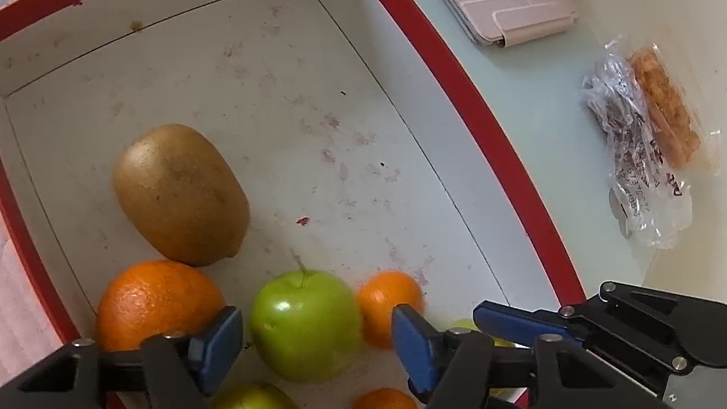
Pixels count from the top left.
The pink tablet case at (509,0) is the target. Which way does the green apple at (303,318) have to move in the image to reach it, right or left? right
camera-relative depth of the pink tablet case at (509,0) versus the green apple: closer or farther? farther
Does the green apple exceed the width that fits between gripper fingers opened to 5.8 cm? no
